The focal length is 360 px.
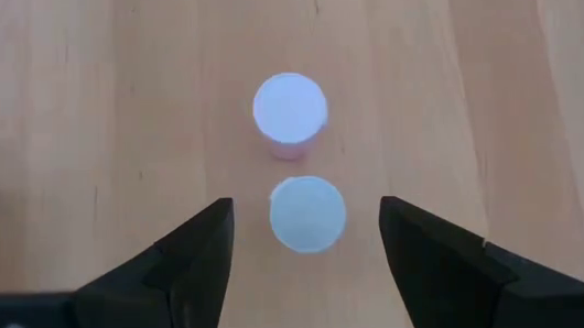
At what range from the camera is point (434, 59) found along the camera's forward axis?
0.193m

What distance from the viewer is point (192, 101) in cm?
19.1

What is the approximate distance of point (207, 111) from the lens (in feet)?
0.623

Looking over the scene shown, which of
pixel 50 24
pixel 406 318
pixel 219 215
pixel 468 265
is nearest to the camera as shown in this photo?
pixel 468 265

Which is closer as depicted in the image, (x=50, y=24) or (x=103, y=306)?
(x=103, y=306)

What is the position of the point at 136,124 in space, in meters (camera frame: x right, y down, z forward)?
(-0.084, -0.021, 0.189)

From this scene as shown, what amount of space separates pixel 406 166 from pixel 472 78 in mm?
60

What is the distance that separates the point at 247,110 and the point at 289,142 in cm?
7.1

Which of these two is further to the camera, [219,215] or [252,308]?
[252,308]

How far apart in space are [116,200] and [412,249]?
0.152 meters

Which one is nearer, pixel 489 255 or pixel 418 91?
pixel 489 255

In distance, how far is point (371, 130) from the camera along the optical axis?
18.8 centimetres

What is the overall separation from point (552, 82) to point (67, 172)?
262 mm

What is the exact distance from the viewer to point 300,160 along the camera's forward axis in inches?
7.33

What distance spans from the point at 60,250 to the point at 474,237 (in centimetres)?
19.1

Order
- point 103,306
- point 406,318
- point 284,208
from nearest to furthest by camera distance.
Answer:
point 103,306
point 284,208
point 406,318

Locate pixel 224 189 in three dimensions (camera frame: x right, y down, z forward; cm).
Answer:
(-3.5, 1.3, 18.4)

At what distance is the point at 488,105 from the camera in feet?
0.622

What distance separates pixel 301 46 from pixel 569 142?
0.147m

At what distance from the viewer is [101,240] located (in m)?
0.181

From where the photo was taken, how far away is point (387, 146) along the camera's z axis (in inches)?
7.36

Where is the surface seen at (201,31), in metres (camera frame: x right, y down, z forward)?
(-0.051, -0.074, 0.196)

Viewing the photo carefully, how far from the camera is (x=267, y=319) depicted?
0.577ft
